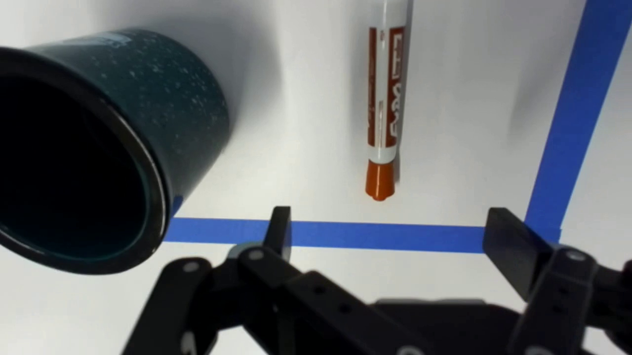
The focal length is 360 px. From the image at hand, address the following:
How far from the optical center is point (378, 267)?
27.1 centimetres

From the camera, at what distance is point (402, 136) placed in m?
0.22

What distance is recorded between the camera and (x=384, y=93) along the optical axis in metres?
0.20

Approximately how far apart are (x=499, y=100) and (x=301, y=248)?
16.3 cm

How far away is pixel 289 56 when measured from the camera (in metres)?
0.20

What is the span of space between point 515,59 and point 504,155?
0.180 ft

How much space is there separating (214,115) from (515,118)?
16.8 centimetres

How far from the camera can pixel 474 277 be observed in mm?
265

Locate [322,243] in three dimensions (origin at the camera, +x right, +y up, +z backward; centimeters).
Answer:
(0.2, -4.7, -26.6)

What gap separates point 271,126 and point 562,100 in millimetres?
163

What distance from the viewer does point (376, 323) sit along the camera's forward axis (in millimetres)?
77

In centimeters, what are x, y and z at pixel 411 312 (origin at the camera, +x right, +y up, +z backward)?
(2.3, -3.4, -9.2)

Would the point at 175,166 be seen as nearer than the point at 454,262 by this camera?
Yes

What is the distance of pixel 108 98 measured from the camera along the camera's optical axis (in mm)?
131

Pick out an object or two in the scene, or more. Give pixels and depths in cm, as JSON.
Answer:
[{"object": "cup", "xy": [182, 93], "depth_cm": 17.5}, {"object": "marker", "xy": [381, 89], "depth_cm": 19.6}]

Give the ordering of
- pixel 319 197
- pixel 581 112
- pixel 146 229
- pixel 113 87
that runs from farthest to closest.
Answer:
pixel 319 197
pixel 581 112
pixel 146 229
pixel 113 87

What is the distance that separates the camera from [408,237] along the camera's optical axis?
10.02 inches

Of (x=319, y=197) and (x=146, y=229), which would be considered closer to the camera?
(x=146, y=229)
